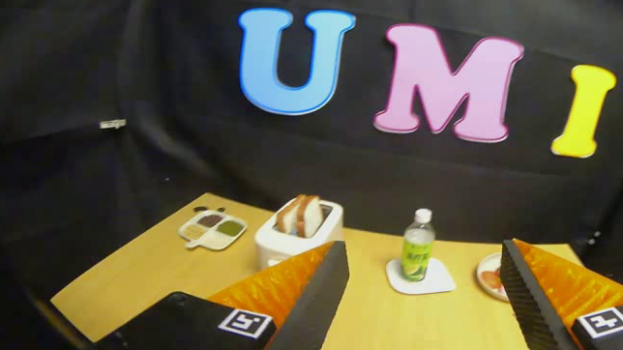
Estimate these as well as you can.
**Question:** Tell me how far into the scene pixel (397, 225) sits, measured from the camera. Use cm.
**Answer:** Looks like 89.5 cm.

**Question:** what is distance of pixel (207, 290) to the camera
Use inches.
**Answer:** Estimated at 24.8 in.

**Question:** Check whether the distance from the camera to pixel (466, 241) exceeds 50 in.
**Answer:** nope

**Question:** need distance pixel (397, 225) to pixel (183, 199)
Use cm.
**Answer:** Around 78.9 cm.

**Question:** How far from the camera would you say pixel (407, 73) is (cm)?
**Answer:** About 69.4 cm.

